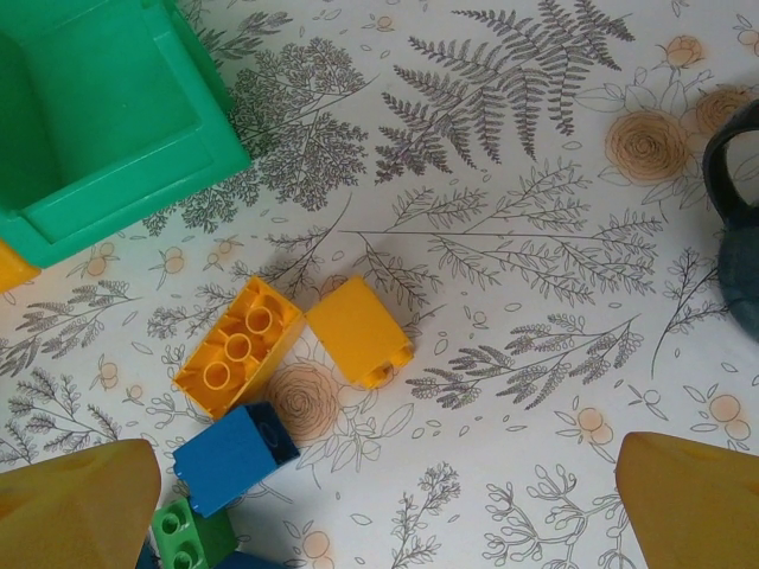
(1) Starting at the plain orange-yellow brick at (359, 328) in the picture, which direction, right or left, leads horizontally to the upturned orange-yellow brick at (237, 344)?
Solution: Left
(2) Trimming a strip off just one side edge, which side, left or right, would you crop to cut out the plain orange-yellow brick at (359, 328) but keep the upturned orange-yellow brick at (237, 344)?
Solution: Right
